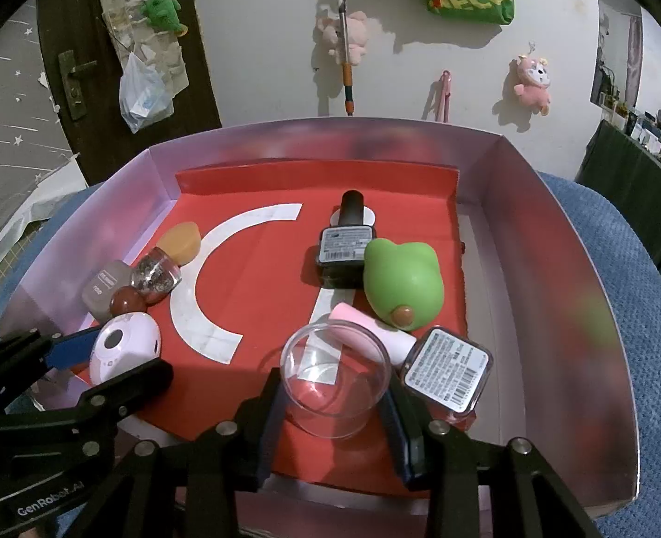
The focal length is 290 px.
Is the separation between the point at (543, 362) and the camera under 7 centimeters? no
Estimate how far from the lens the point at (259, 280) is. approx. 17.6 centimeters
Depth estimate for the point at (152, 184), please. approx. 23.8 centimeters
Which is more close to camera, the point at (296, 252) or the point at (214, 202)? the point at (296, 252)
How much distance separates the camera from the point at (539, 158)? approx. 99.1 centimeters
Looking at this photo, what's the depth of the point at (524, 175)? approx. 13.5 centimeters
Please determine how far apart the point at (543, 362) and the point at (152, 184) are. approx. 33.5 centimeters
